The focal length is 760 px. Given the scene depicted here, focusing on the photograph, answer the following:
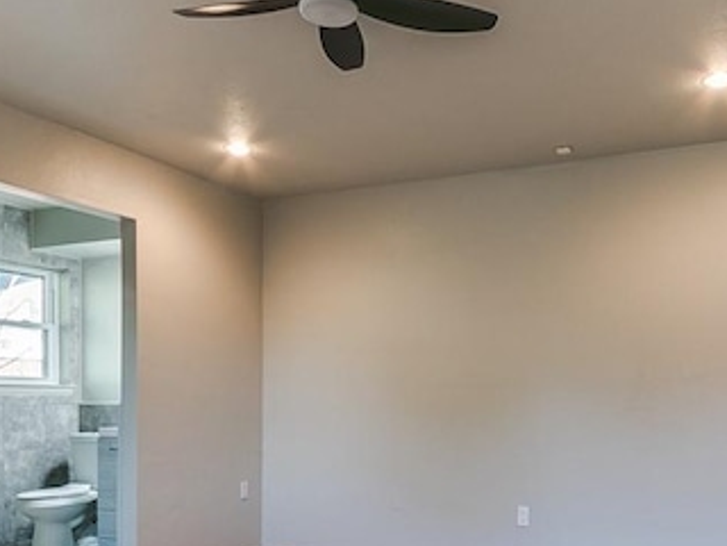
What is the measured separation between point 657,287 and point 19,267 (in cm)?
449

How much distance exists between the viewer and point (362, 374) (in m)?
4.98

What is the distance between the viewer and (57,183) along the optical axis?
13.5ft

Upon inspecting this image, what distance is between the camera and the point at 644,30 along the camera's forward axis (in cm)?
286

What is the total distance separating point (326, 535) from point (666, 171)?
313 cm

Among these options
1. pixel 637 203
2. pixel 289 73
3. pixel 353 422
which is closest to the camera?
pixel 289 73

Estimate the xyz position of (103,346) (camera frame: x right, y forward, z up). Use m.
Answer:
(-1.97, 6.20, -0.61)

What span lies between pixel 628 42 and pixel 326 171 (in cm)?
228

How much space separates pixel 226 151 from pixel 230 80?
1.01 metres

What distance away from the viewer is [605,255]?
4259 mm

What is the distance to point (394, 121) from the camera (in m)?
3.96

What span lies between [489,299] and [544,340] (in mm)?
436

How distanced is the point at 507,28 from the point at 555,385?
7.10 feet

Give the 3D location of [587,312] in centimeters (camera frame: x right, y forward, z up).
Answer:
(131, 426, -23)

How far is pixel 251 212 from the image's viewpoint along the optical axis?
5.42 m

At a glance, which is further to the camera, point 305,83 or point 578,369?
point 578,369

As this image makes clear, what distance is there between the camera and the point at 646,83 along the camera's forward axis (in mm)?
3310

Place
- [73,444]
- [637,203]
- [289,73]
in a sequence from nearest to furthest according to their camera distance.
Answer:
1. [289,73]
2. [637,203]
3. [73,444]

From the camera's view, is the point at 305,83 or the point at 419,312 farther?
the point at 419,312

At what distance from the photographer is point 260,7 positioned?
7.87ft

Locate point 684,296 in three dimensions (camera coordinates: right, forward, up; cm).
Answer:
(178, 399, -13)

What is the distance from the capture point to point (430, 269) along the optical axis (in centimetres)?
483

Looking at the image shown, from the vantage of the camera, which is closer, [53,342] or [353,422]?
[353,422]
